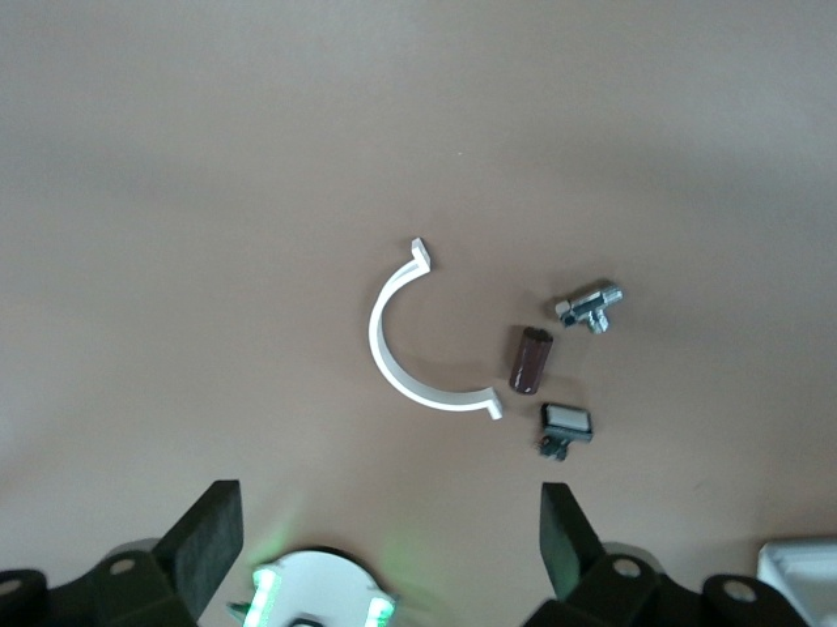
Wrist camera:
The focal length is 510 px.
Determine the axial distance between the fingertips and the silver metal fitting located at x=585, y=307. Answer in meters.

0.300 meters

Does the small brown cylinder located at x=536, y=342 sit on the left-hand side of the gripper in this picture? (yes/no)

no

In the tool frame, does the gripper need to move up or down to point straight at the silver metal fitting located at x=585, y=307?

up

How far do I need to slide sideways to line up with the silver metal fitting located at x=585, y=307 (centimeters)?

right 15.7 centimeters

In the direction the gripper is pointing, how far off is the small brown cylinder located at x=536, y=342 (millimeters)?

310 millimeters

